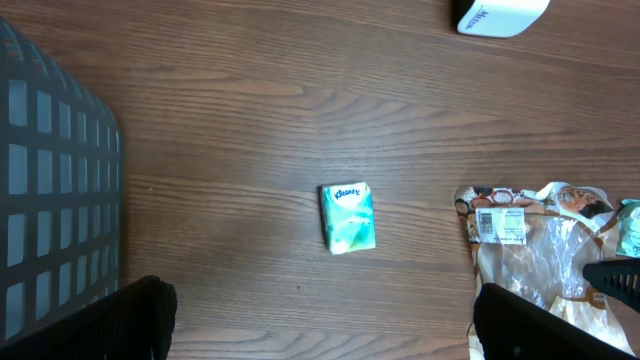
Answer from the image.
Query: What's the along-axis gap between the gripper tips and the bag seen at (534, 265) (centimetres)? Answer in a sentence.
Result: Along where the gripper points, the separation between its tips and the bag is 24.2cm.
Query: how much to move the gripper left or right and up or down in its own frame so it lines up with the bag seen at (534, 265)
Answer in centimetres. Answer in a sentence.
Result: In the tool frame, pointing the fingers straight at the bag seen at (534, 265) calls for a shift of 26.3cm right and 19.7cm down.
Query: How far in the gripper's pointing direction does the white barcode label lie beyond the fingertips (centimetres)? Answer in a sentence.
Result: The along-axis distance from the fingertips to the white barcode label works out to 26.2cm.
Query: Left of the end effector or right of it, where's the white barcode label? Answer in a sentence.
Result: The lateral correction needed for the white barcode label is to the right.
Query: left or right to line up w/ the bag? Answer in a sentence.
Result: Relative to the gripper, the bag is on the right.
